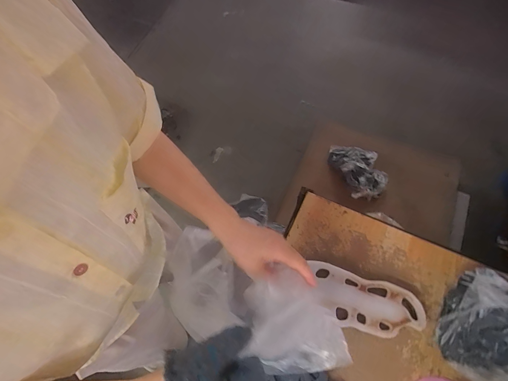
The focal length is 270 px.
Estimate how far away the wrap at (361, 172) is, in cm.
134.8
